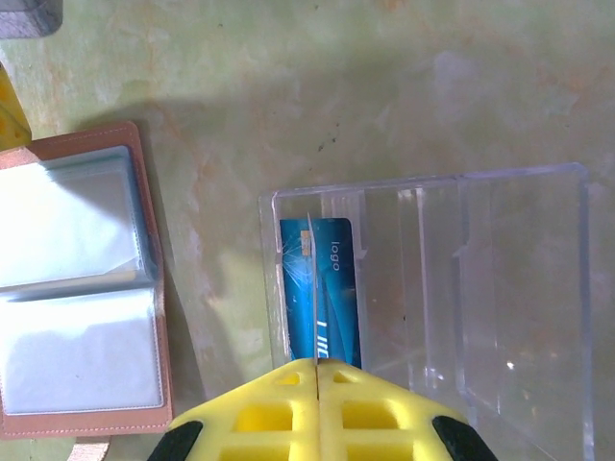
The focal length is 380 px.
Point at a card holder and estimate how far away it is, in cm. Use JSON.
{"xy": [86, 374], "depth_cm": 19.6}
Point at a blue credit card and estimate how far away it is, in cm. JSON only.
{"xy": [333, 340], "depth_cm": 15.2}
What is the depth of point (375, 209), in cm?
18.0
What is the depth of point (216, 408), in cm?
6.8
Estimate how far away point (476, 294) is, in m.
0.18
